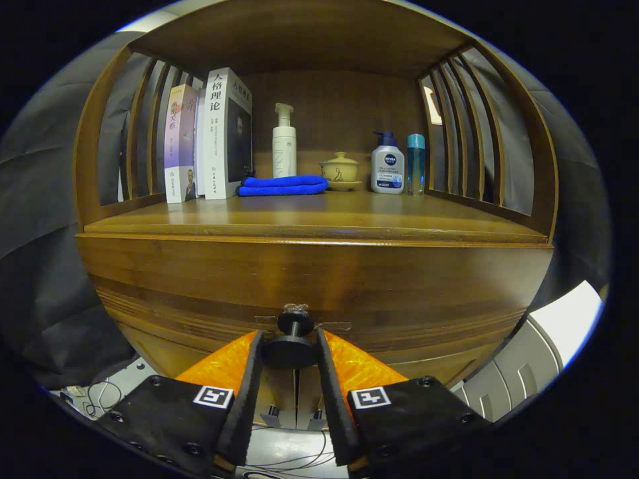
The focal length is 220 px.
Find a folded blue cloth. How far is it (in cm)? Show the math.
Pixel: (283, 185)
Endpoints: (239, 187), (328, 184)
Span in the image = √((328 - 239)² + (187 - 184)²) = 89 px
Actual span ≈ 13.4 cm
Distance from the camera = focal length × actual span / span in the image = 220 × 13.4 / 89 = 33.1 cm
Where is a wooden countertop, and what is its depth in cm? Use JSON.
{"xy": [331, 217], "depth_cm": 16.6}
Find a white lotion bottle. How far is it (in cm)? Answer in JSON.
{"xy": [387, 165], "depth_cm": 34.5}
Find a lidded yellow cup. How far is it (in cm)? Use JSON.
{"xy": [339, 169], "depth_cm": 35.8}
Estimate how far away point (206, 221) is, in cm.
15.6
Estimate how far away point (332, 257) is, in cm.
13.8
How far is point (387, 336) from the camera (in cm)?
15.9
